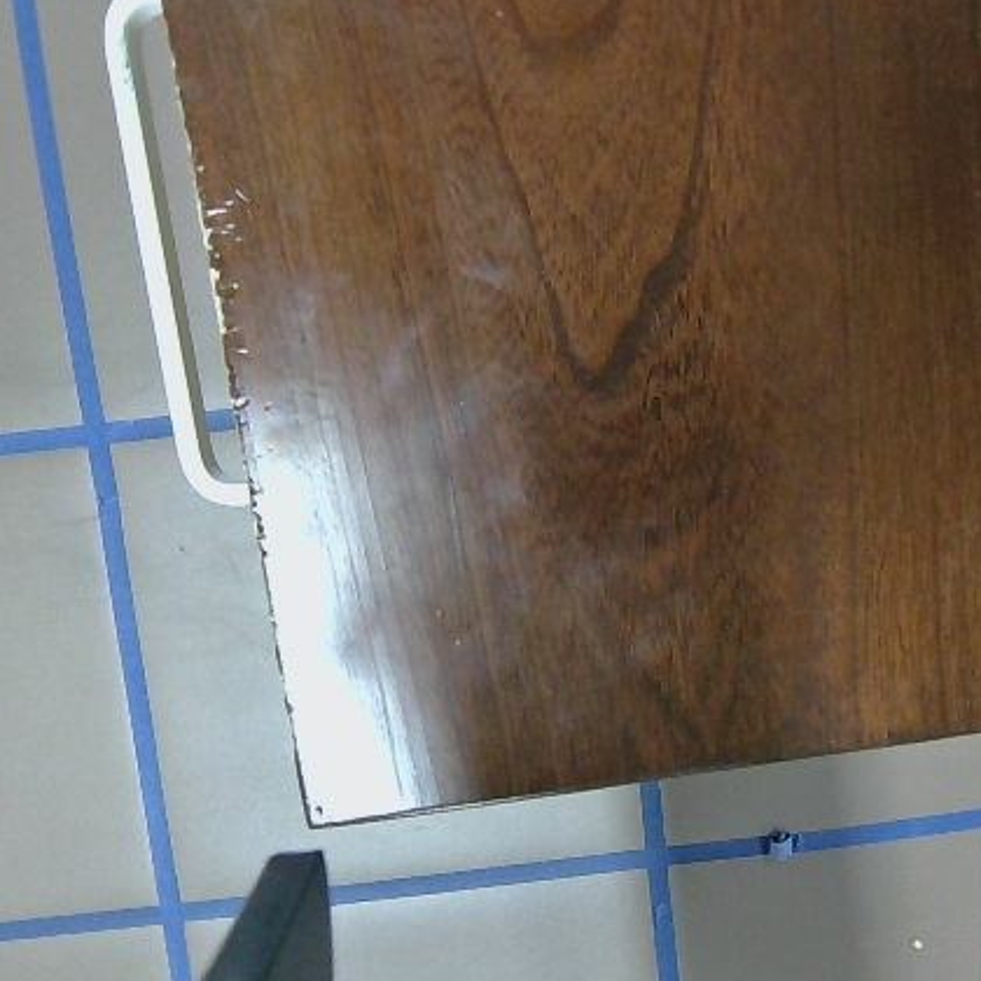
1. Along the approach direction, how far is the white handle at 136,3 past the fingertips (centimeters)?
Approximately 19.4 centimeters.
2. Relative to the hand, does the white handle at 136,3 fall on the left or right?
Left.
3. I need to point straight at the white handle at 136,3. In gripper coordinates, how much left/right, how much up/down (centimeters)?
Left 14.7 centimeters and up 18.4 centimeters.
